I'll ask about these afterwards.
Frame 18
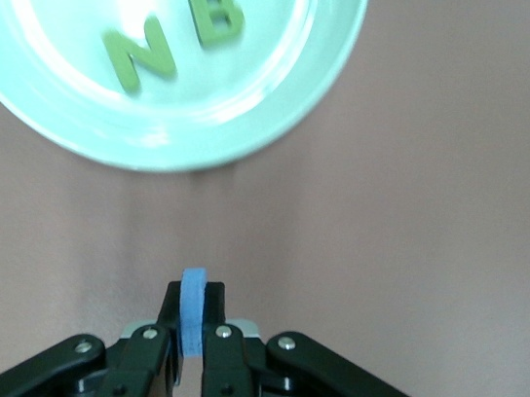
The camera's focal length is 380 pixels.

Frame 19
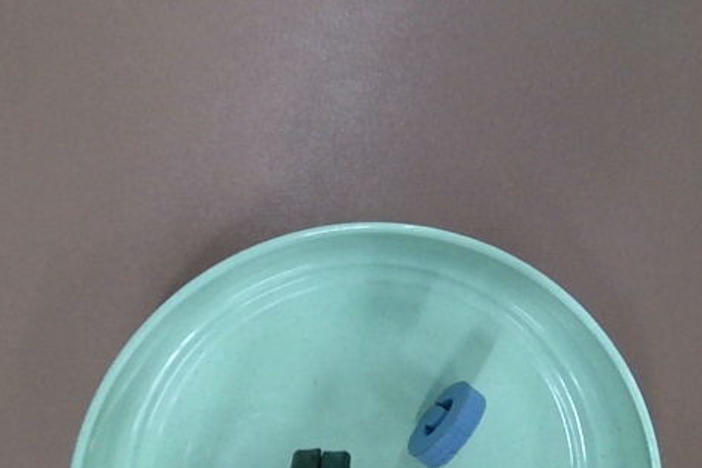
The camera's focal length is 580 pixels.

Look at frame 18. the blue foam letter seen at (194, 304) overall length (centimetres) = 3.4
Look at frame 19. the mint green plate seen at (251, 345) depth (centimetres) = 20.6
